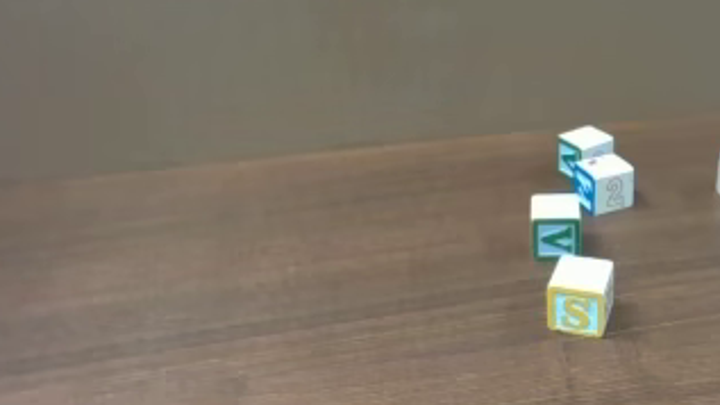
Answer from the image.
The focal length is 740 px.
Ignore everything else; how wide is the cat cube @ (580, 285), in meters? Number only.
0.033
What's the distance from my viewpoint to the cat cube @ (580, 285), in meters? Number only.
0.380
